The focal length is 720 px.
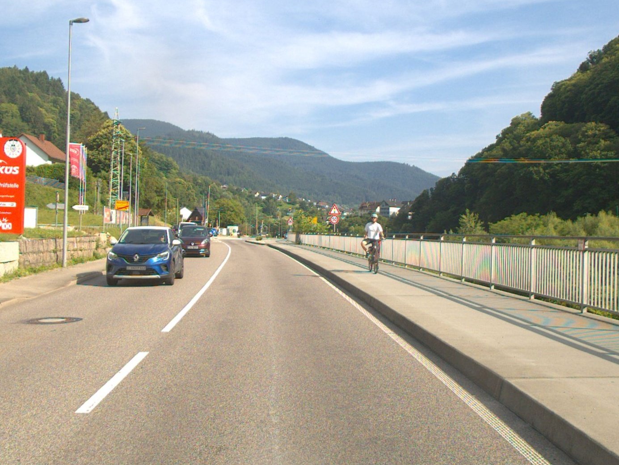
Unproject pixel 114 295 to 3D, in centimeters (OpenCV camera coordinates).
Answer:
(-454, 139, 1670)

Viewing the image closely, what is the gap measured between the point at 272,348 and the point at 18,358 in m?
3.12

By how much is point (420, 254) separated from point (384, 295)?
9669mm

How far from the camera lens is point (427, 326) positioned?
10146 mm

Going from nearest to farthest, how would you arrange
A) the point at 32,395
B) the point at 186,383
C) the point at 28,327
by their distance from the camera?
the point at 32,395
the point at 186,383
the point at 28,327

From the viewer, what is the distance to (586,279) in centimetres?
1193

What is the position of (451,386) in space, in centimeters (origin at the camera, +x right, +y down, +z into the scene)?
(139, 143, 709)

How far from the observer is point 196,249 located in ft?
126

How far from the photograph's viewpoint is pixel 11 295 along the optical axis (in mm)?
15919

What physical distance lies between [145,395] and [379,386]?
2.26 m

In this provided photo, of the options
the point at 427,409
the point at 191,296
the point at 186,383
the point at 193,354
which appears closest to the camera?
the point at 427,409

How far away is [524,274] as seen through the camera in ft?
48.8

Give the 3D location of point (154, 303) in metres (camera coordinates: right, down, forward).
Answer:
(-3.20, 1.40, 14.90)

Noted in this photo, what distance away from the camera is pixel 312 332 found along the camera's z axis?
10.8 meters

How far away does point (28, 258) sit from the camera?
2143 centimetres

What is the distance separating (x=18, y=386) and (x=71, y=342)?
282 cm

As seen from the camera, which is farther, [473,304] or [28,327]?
[473,304]

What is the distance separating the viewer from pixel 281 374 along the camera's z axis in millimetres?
7649

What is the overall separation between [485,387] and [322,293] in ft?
35.1

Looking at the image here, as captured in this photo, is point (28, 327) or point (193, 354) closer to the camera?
point (193, 354)

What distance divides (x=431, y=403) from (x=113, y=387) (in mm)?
3037

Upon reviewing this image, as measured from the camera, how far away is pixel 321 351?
906cm

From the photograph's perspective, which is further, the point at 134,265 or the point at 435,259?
the point at 435,259
